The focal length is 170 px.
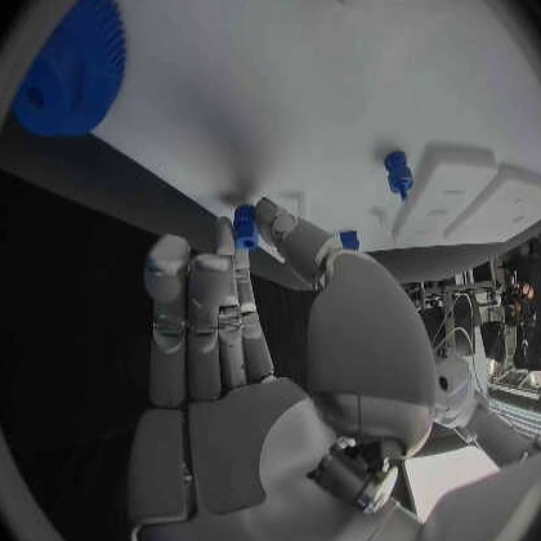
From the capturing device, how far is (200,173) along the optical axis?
0.328 ft

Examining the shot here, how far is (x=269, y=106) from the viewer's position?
6.3cm

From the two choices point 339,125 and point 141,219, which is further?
point 141,219

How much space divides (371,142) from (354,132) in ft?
0.04

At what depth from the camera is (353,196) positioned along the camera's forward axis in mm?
118

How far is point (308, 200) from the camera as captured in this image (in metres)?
0.13

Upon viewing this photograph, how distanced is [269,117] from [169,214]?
0.433ft

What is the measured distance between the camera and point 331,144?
80 mm

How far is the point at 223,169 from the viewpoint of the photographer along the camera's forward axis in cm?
9.9

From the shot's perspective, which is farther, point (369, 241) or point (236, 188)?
point (369, 241)

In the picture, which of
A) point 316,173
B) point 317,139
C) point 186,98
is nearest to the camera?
point 186,98

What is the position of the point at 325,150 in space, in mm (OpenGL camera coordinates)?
(29, 53, -83)

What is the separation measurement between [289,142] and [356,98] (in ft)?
0.12

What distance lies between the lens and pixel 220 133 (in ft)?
0.25

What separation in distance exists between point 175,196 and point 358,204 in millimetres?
150

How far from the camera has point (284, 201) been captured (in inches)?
5.17

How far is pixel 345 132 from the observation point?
0.07 meters

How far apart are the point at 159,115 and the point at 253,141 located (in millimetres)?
48

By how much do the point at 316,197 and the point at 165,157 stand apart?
0.10 m

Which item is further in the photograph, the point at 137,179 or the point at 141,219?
the point at 141,219

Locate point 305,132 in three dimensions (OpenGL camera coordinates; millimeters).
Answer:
(17, 55, -74)

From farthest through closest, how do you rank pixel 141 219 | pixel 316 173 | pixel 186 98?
pixel 141 219 → pixel 316 173 → pixel 186 98

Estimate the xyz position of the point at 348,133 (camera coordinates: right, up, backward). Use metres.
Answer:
(0.038, 0.055, -0.071)
